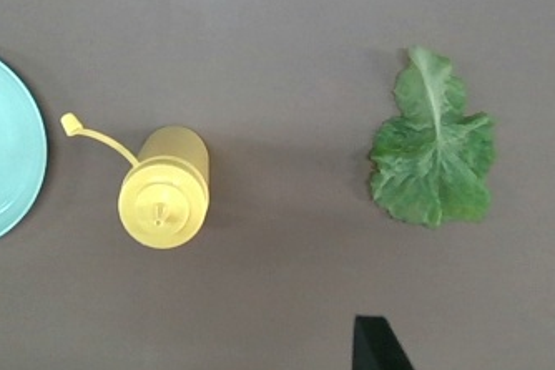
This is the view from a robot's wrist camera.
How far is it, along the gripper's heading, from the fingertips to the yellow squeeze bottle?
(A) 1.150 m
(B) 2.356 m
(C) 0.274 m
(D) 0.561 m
(C)
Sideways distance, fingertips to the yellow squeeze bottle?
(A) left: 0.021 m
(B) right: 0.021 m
(A)
